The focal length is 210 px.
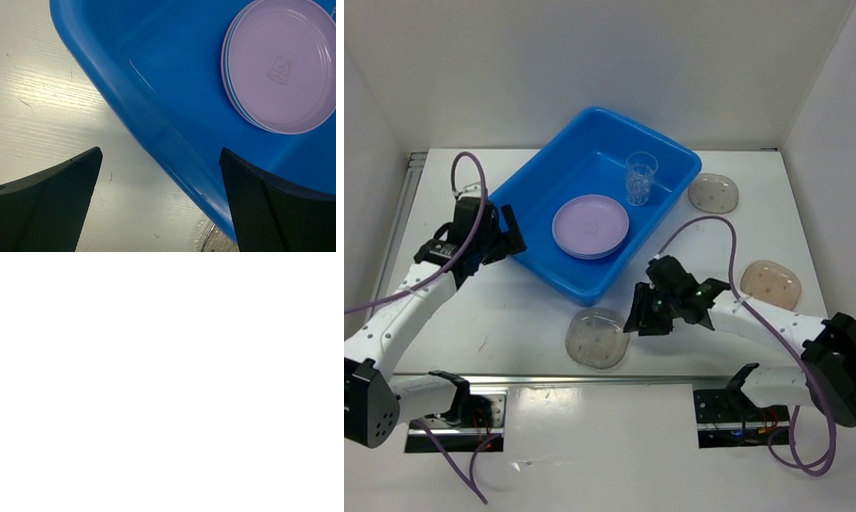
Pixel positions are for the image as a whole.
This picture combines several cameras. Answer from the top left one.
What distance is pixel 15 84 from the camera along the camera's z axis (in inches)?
9.88

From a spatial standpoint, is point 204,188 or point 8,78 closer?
point 204,188

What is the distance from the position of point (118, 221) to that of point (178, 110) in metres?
0.184

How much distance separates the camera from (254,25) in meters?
0.292

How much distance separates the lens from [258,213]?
0.084m

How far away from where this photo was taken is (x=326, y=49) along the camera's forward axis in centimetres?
31.8

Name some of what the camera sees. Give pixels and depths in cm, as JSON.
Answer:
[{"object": "bench", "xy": [53, 105], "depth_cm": 26.3}, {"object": "plastic bin", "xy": [158, 120], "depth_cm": 15.4}, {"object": "lavender plate", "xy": [283, 63], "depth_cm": 31.6}]

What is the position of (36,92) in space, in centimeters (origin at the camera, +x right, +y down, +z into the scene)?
(-16.6, -4.4, 25.7)

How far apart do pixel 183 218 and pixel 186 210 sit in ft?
0.047

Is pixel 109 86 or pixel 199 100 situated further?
pixel 199 100

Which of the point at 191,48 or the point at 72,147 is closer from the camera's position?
the point at 72,147

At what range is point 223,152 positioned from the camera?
13.7 centimetres

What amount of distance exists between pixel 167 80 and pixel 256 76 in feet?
0.438

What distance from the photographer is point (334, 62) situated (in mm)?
316

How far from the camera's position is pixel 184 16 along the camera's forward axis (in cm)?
29.0

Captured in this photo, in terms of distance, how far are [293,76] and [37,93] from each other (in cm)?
36.8

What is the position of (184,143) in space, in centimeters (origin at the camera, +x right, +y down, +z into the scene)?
(1.3, 1.2, 16.3)

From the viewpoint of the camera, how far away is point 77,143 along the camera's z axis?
0.901 ft
